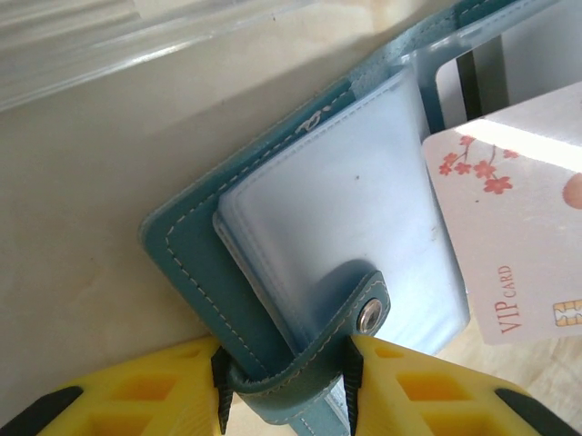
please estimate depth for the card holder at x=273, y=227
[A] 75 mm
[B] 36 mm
A
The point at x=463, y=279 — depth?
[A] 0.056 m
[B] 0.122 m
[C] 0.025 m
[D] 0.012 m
B
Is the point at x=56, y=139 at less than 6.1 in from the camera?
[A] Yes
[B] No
A
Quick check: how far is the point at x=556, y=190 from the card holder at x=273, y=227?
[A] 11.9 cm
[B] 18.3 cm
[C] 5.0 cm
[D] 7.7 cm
D
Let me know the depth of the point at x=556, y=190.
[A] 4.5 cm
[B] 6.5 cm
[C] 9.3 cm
C
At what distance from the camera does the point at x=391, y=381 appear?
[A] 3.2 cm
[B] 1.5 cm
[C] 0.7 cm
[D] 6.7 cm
D
